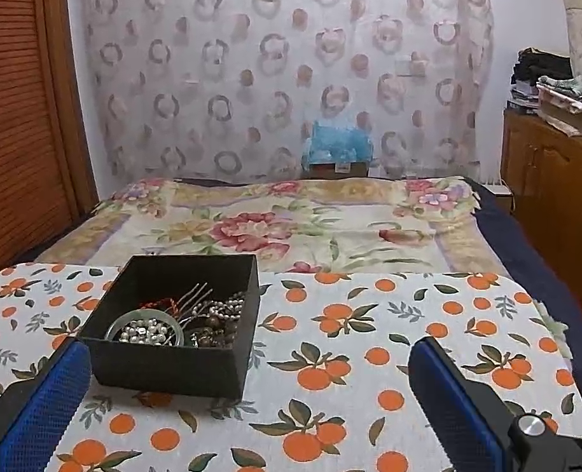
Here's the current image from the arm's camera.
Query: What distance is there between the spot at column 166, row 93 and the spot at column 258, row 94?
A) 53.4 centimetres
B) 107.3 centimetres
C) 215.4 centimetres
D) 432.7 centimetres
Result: A) 53.4 centimetres
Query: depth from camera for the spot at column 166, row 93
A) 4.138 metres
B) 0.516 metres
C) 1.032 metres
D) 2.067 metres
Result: D) 2.067 metres
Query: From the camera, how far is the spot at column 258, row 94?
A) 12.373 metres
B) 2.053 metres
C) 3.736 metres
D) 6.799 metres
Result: B) 2.053 metres
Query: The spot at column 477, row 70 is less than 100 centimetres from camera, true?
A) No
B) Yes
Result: A) No
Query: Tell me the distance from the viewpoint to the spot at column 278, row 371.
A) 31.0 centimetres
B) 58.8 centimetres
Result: A) 31.0 centimetres
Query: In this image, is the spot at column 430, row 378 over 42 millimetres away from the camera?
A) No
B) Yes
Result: B) Yes
